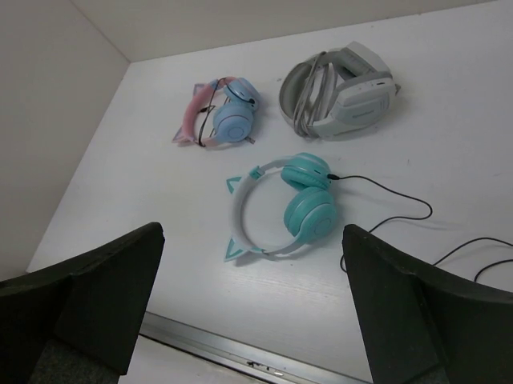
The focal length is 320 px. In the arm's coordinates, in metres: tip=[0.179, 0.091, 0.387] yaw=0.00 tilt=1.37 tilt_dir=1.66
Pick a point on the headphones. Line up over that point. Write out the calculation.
Headphones: pixel (310, 216)
Spot straight below the gripper: (365, 313)
Gap right in the image ≈ -0.052 m
Gap up in the image ≈ 0.134 m
Image right, in the arm's axes = (cos(yaw), sin(yaw)) = (cos(0.00), sin(0.00)) = (1.000, 0.000)
Image up, in the arm's axes = (-sin(yaw), cos(yaw)) = (0.000, 1.000)
Move = gap right * image right + gap up * image up = -0.052 * (1.000, 0.000) + 0.134 * (0.000, 1.000) = (-0.052, 0.134) m
Target = tip + move = (0.179, 0.091) + (-0.052, 0.134) = (0.127, 0.225) m
Distance to move = sqrt((-0.052)^2 + 0.134^2) = 0.144 m
Lined up before the move (within 0.02 m)? 0.144 >= 0.02, so no
